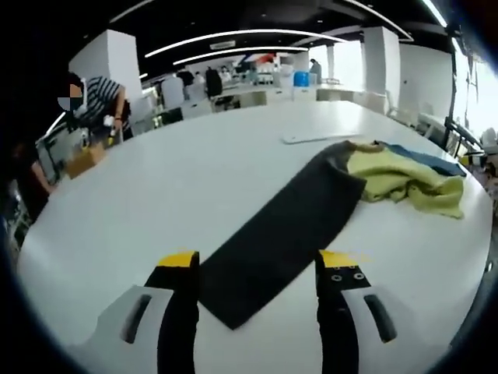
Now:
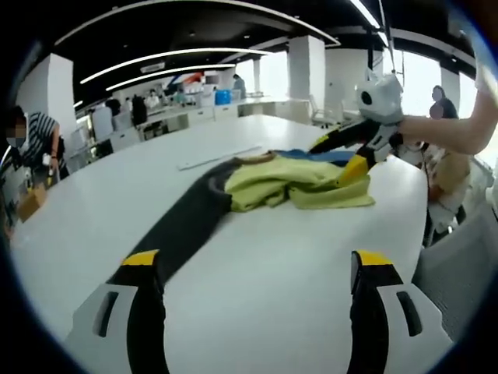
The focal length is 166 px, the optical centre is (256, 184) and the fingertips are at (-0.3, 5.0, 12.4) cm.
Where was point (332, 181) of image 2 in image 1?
[441, 187]
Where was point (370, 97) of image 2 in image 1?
out of view
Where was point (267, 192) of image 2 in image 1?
[393, 185]
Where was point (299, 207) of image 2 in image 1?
[416, 207]
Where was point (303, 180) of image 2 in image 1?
[425, 180]
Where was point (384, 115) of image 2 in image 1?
out of view
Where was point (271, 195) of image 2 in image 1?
[396, 189]
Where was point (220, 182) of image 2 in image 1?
[342, 165]
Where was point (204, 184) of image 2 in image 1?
[325, 163]
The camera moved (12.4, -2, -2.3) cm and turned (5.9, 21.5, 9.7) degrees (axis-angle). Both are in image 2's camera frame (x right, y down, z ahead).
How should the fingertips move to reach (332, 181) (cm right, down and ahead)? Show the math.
In image 1: (441, 187)
Lens distortion: too large to triangulate
Depth ≈ 30.6 cm
Right of the camera ≈ 15.3 cm
Down from the camera ≈ -0.5 cm
Offset = (right, down, depth) − fingertips = (15.3, -0.5, 30.6) − (-0.3, 5.0, 12.4) = (15.6, -5.5, 18.2) cm
Between the fingers? no
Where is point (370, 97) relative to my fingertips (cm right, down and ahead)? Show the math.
In image 1: out of view, so can't triangulate
Depth ≈ 18.5 cm
Right of the camera ≈ 17.9 cm
Down from the camera ≈ -13.5 cm
Offset = (right, down, depth) − fingertips = (17.9, -13.5, 18.5) − (-0.3, 5.0, 12.4) = (18.2, -18.5, 6.1) cm
Between the fingers? no
